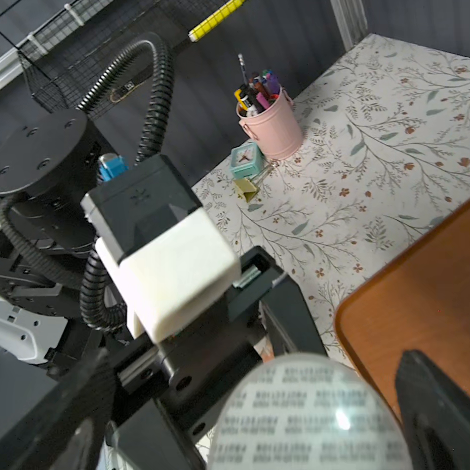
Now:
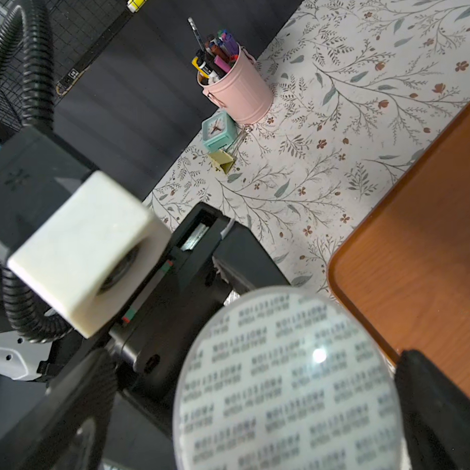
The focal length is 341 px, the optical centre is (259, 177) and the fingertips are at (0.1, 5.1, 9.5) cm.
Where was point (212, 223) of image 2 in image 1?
[265, 269]
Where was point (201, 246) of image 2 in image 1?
[252, 288]
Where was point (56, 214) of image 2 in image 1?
[164, 235]
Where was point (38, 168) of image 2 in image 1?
[157, 192]
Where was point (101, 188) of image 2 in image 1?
[202, 223]
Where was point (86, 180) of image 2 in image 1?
[192, 212]
